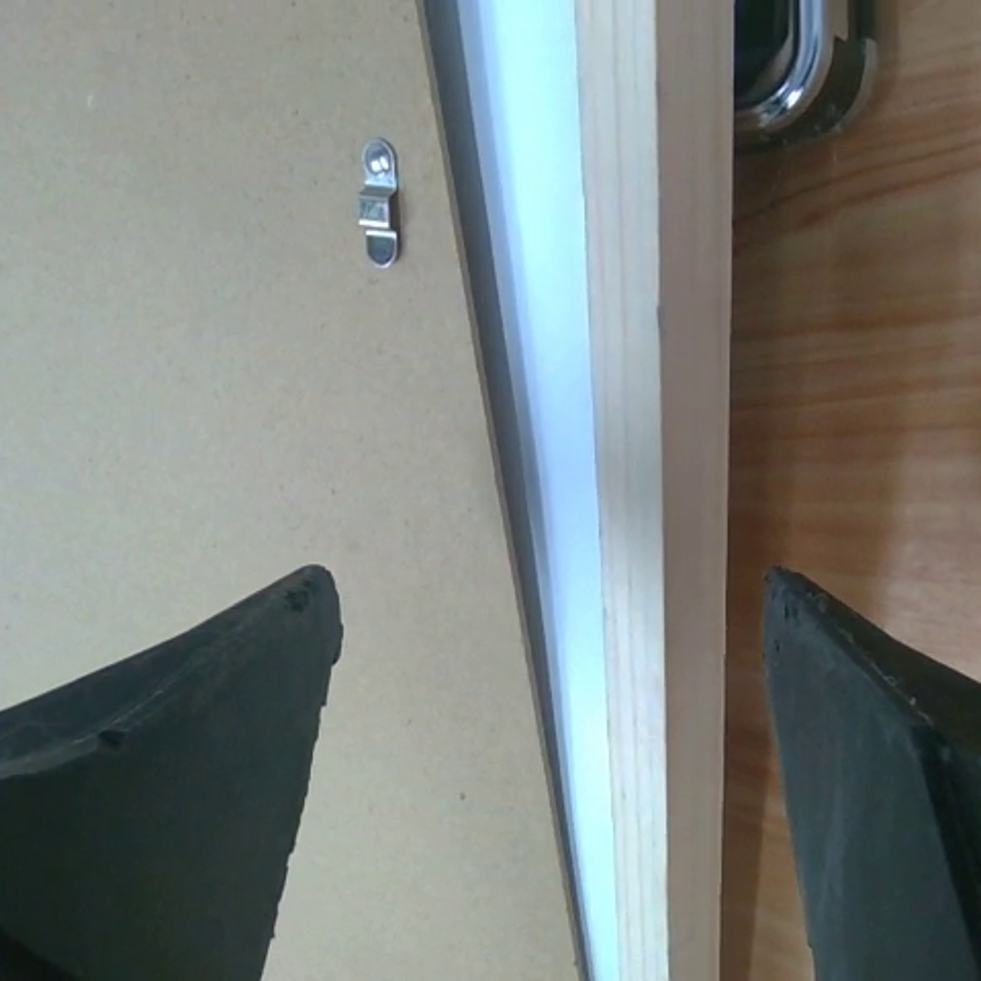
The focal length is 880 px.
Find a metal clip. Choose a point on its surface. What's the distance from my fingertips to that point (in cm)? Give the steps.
Where the fingertips would meet: pixel (538, 591), depth ≈ 14.9 cm
Metal clip: pixel (381, 219), depth ≈ 17.1 cm
Ahead = object depth − fingertip depth = 17.1 − 14.9 = 2.2 cm
Right of the fingertips ≈ -3.2 cm
Down from the fingertips ≈ -7.0 cm
Straight-line distance = √(ahead² + right² + down²) = √(2.2² + (-3.2)² + (-7.0)²) = 8.0 cm
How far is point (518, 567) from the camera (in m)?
0.187
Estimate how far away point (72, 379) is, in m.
0.239
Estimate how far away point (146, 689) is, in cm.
9.2
